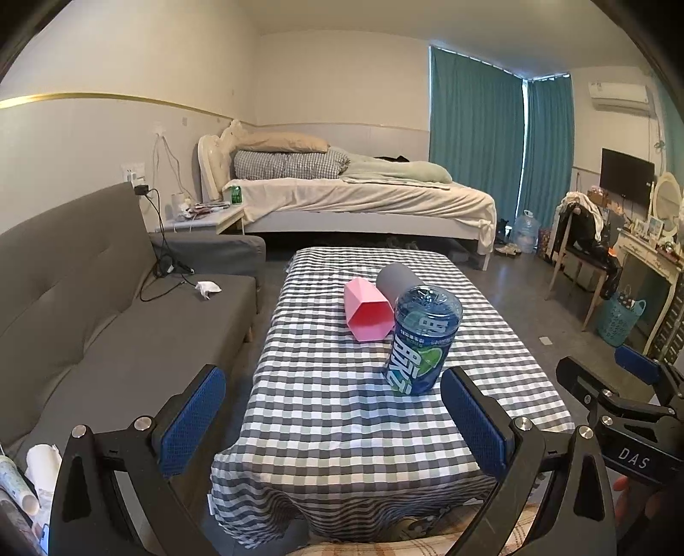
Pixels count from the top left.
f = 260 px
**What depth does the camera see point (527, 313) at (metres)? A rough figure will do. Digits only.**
1.3

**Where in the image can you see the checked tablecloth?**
(342, 410)

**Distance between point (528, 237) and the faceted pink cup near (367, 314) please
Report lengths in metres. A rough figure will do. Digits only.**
3.0

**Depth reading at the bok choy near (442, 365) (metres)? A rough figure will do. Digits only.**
Bok choy not found

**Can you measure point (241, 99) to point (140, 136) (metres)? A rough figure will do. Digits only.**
1.7

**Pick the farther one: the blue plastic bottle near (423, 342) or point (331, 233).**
point (331, 233)

